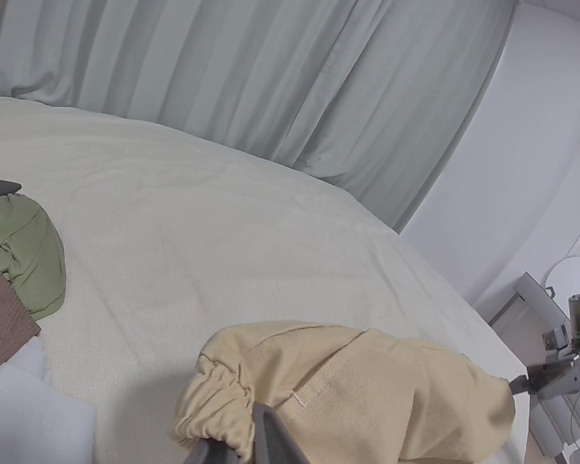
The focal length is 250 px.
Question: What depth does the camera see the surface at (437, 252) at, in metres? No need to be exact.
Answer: 1.87 metres

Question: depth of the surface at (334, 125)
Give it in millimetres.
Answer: 1375 millimetres

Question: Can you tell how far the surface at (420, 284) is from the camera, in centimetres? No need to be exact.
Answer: 69 centimetres

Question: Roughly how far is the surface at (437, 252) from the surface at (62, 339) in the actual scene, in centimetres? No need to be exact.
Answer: 221 centimetres

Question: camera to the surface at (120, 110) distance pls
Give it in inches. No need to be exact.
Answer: 33 inches

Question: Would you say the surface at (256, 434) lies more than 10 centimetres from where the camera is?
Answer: no

